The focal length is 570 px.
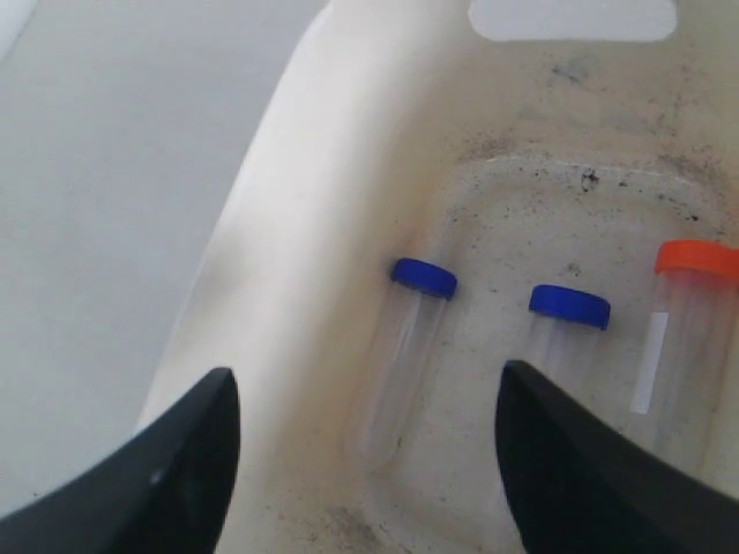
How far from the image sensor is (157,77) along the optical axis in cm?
48.4

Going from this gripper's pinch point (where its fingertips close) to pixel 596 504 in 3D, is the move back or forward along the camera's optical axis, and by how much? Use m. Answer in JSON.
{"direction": "back", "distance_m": 0.044}

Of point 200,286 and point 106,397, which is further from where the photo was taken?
point 106,397

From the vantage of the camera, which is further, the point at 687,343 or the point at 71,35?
the point at 71,35

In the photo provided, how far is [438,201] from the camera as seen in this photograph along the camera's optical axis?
317mm

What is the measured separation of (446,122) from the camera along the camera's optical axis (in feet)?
0.941

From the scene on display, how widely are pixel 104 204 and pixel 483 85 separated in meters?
0.328

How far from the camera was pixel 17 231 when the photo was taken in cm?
49.5

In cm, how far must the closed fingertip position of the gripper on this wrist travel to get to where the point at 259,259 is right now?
11.8

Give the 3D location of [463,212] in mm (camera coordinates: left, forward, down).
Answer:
(-53, 314, -22)

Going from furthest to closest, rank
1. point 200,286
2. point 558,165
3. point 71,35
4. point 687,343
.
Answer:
point 71,35
point 558,165
point 687,343
point 200,286

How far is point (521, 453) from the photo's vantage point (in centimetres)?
10.6

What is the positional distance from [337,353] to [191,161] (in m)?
0.226

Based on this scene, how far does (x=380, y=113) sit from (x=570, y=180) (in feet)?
0.359

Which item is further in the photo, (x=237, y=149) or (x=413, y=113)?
(x=237, y=149)

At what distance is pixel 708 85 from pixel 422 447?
199mm

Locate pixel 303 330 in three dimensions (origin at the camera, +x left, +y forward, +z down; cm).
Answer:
(2.9, 25.5, 3.5)

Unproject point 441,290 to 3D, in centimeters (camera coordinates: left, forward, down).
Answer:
(-3.8, 29.1, 1.9)

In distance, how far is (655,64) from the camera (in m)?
0.214

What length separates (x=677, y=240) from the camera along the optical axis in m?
0.243

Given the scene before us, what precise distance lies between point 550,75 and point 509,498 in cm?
18.7

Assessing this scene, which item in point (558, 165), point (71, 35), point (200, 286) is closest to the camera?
point (200, 286)

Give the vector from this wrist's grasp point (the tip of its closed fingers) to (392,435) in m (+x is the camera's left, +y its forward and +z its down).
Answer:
(-0.013, 0.171, 0.061)

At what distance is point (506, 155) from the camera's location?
310mm

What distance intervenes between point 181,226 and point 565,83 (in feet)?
0.919

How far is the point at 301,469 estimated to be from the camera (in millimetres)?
267

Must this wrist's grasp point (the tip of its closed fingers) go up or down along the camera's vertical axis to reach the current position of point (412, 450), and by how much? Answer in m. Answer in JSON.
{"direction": "down", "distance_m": 0.066}
